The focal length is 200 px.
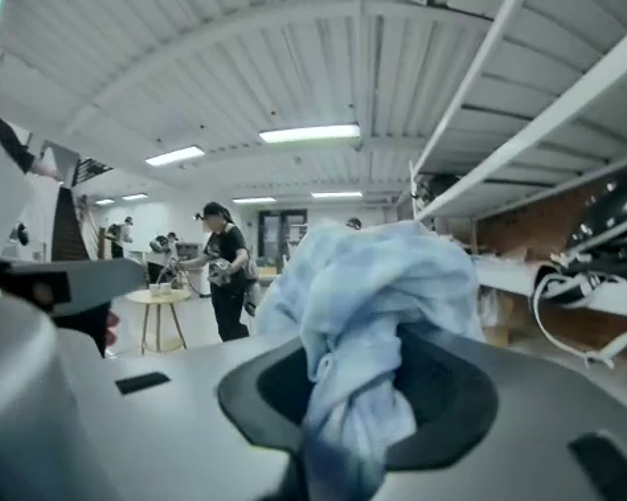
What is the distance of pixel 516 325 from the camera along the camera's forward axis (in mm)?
841

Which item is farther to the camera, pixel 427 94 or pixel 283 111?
pixel 283 111

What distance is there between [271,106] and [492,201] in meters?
2.602

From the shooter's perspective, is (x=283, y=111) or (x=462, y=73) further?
(x=283, y=111)

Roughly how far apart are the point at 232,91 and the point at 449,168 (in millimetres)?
2513

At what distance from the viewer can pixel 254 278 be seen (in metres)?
2.036

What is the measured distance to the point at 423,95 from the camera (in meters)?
1.640

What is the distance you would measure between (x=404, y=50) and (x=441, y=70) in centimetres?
47.6

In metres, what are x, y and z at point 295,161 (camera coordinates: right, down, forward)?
(-0.405, -1.746, 3.776)

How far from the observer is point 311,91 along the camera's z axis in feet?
6.148

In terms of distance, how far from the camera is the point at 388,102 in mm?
1882

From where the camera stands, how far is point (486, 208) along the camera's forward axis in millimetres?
1121

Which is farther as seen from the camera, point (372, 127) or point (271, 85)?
point (372, 127)

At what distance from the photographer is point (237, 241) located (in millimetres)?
1854

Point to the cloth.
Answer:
(375, 275)

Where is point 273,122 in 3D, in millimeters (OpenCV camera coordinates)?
(-642, -1770, 2508)

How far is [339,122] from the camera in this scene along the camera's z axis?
2.401 metres

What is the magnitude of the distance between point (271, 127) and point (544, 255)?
3.353 metres
